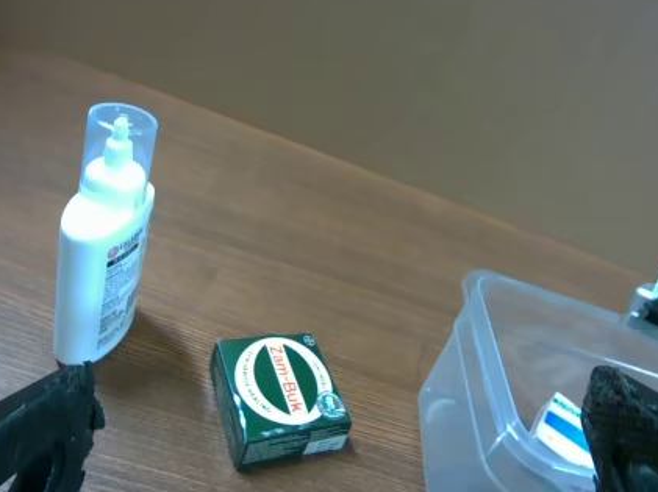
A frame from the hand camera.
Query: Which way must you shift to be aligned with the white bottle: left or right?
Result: left
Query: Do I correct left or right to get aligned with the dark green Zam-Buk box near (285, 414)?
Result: left
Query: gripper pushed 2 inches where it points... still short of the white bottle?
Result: yes
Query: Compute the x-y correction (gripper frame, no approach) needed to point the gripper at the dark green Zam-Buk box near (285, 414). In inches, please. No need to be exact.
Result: 1 left, 5 down
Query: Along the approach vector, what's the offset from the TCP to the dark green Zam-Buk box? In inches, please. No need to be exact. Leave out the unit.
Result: 5
